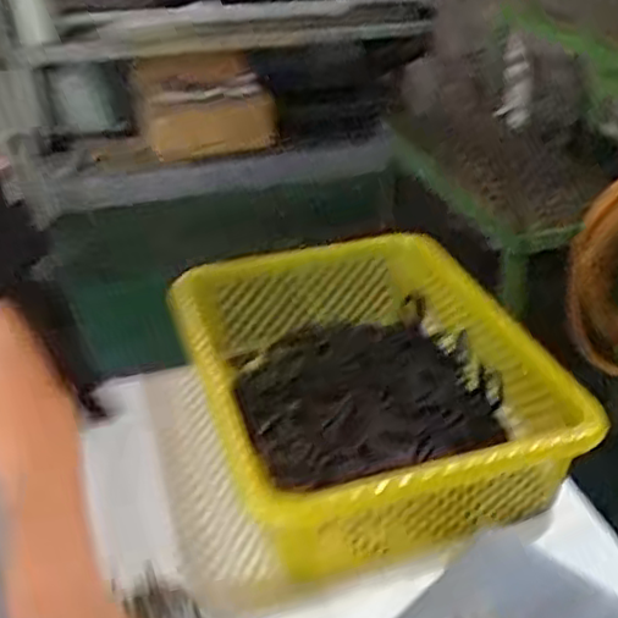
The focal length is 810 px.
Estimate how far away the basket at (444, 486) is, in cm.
67.4
